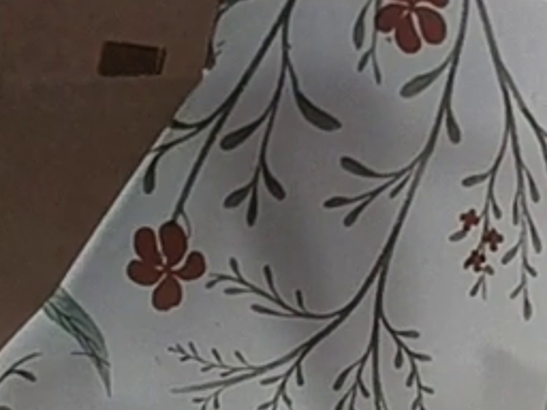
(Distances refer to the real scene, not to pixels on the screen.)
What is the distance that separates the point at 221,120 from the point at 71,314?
0.189ft

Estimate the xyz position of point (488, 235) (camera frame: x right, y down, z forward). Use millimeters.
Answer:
(43, 7, 142)

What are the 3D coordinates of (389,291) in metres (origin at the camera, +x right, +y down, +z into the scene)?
(0.024, 0.018, 0.147)

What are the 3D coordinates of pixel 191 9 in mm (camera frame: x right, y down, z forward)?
(-15, -34, 125)

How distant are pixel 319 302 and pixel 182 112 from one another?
48mm

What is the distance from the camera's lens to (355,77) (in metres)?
0.142

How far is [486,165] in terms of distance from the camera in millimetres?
140

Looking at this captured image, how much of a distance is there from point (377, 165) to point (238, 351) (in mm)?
50

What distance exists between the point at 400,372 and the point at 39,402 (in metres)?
0.086

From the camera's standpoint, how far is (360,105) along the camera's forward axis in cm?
14.2

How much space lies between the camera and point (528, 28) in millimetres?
133

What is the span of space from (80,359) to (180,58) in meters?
0.078

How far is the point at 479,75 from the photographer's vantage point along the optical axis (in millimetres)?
137

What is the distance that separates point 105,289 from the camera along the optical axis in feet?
0.525

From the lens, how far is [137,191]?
154mm

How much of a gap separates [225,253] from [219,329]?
0.017m

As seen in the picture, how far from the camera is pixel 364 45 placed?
0.140 metres

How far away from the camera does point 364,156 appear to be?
0.144 m
